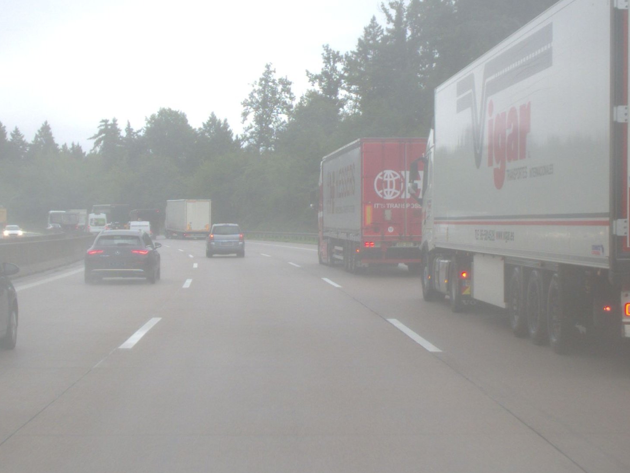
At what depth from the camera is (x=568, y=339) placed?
535 inches

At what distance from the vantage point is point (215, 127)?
4120cm

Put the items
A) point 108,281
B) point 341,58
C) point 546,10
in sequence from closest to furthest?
point 546,10 < point 108,281 < point 341,58

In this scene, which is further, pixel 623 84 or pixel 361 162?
pixel 361 162

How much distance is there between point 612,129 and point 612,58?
0.64 m

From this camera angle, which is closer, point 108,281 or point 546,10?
point 546,10

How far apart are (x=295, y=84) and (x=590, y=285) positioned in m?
28.1

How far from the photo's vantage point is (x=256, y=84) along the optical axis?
1623 inches

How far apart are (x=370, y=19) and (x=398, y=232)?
5888 millimetres

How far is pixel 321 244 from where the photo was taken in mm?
41413

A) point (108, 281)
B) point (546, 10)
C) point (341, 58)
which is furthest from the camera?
point (341, 58)

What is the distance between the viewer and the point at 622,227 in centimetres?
1355

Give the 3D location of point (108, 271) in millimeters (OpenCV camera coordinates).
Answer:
(-5028, 840, 36104)

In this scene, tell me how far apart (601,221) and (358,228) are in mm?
33546

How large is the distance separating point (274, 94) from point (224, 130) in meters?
1.71

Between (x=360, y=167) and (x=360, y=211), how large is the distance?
120 centimetres

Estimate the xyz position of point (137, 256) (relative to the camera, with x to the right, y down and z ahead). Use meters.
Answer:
(-4.34, 0.48, 36.22)

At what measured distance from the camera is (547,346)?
13.6 metres

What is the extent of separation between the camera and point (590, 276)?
1355cm

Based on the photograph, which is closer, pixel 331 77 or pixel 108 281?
pixel 108 281

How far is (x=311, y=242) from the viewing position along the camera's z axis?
136 ft

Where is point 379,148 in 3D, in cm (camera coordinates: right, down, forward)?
(178, -242, 4123)

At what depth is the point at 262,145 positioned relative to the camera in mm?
41233
